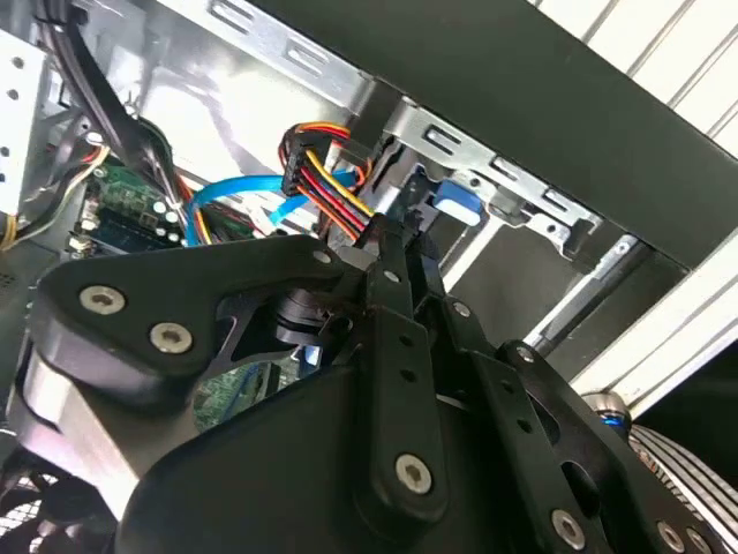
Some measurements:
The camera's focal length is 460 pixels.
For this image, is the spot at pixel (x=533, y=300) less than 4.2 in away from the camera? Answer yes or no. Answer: No
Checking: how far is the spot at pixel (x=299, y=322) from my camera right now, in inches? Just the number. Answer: 4.2
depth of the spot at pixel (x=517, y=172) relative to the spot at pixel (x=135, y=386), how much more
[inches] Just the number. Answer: 3.2
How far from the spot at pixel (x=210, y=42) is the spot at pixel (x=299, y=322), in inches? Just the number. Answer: 9.5
